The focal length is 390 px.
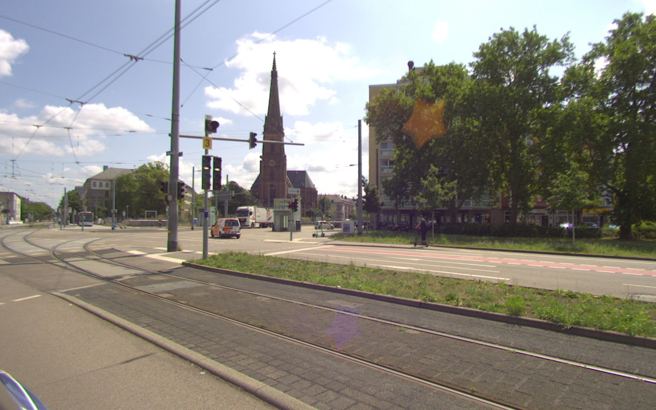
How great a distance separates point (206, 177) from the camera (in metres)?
12.7

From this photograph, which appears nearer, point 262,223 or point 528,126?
point 528,126

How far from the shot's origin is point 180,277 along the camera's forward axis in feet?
35.3

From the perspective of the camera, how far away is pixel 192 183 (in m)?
57.5

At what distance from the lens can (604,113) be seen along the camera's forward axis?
30.0m

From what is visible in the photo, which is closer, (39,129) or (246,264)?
(246,264)

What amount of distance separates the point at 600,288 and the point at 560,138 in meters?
25.6

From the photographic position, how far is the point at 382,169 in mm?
62117

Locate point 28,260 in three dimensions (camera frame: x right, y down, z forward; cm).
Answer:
(-1261, 226, 1671)

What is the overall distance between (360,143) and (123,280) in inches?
1055

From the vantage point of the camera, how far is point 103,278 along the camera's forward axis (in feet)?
35.1

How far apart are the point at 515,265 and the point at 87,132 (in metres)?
20.2

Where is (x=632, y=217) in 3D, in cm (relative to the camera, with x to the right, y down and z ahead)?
(2444, 98, 3049)

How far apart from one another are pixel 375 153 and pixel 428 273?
172 ft

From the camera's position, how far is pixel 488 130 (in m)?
34.4

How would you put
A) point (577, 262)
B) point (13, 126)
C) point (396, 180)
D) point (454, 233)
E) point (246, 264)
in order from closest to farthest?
point (246, 264)
point (577, 262)
point (13, 126)
point (454, 233)
point (396, 180)

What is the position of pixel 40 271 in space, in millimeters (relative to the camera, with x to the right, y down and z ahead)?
(-8882, 2011, 12263)

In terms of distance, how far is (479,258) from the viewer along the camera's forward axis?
1724 cm

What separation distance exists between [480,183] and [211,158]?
28.8 metres

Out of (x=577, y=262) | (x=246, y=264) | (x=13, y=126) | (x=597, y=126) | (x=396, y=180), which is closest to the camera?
(x=246, y=264)

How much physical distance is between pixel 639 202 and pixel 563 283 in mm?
28126

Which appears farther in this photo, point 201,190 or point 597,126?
point 597,126

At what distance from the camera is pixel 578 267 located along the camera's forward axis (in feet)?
44.7
